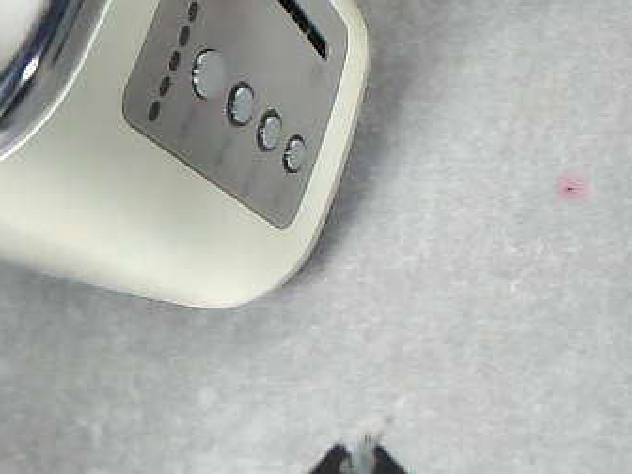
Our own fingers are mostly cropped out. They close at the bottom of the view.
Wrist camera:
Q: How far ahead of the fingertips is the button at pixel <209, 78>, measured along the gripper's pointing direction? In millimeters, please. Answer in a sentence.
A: The forward distance from the fingertips along the gripper's axis to the button at pixel <209, 78> is 144 mm.
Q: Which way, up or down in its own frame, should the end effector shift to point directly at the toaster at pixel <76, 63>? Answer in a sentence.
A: In the gripper's frame, the vertical direction toward the toaster at pixel <76, 63> is up.
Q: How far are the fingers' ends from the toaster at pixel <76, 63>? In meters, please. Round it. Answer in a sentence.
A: Measured from the fingertips, the toaster at pixel <76, 63> is 0.13 m away.
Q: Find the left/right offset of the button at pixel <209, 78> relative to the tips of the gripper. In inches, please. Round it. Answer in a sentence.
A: The lateral shift required before the jaws line up with the button at pixel <209, 78> is 2 in left.
